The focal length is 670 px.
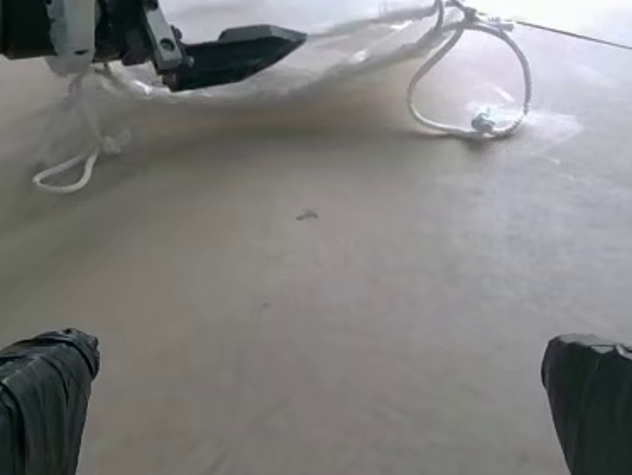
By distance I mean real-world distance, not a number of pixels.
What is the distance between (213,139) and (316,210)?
2.75 inches

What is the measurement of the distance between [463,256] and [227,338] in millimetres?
87

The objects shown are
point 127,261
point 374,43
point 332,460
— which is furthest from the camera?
point 374,43

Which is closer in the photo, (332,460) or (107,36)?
(332,460)

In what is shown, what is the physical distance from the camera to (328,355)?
197mm

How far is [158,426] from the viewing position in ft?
0.576

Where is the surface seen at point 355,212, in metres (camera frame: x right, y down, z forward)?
(0.014, -0.009, 0.255)

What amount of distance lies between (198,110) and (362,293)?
0.146m

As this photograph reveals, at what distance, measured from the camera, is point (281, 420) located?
0.582 ft

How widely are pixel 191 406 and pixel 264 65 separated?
0.180 metres

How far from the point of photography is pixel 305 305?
0.214m

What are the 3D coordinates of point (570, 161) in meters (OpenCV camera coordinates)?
(0.101, -0.030, 0.281)

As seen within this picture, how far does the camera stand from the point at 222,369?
0.192m

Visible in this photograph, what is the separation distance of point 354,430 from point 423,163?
0.137 m

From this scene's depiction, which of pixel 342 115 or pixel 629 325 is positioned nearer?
pixel 629 325

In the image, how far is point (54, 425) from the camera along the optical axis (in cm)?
8.1

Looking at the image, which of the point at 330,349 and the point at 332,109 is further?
the point at 332,109

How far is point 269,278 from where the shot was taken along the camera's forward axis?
0.738ft

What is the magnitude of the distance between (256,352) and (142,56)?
160mm

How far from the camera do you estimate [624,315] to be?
0.688 ft

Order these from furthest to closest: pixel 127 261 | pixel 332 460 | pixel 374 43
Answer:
1. pixel 374 43
2. pixel 127 261
3. pixel 332 460

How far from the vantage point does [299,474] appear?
0.537 ft

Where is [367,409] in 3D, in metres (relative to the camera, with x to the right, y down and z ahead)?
(0.014, 0.047, 0.181)
